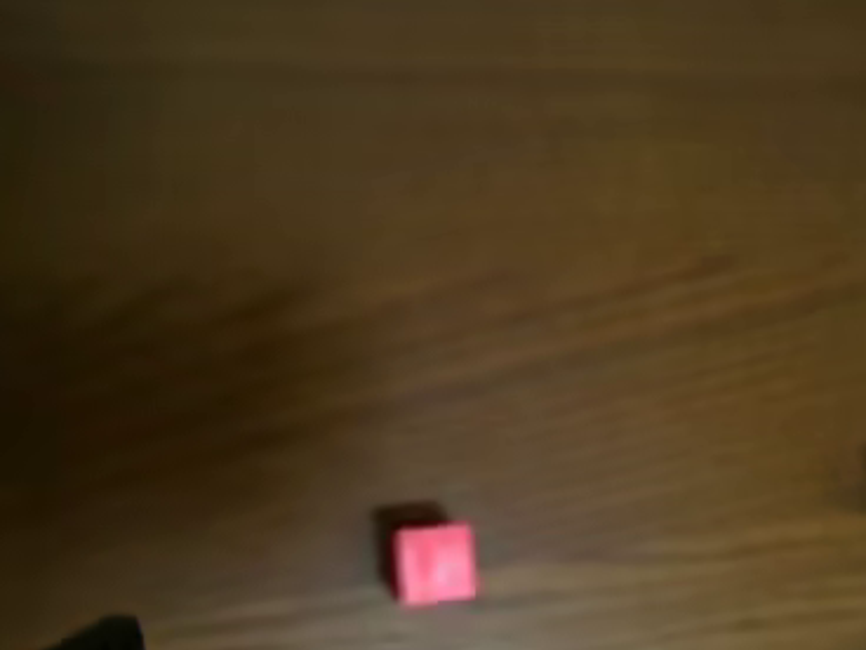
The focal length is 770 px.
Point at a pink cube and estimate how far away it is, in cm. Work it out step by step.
Pixel: (431, 547)
Opposite edges: (397, 567), (474, 561)
Apparent span = sqrt((474 - 397)^2 + (567 - 561)^2) = 77 px
True span ≈ 2.7 cm
Distance = focal length * true span / apparent span = 770 * 2.7 / 77 = 27.0 cm
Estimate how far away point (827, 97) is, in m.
0.39
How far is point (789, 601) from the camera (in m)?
0.33
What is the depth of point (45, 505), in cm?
26.5
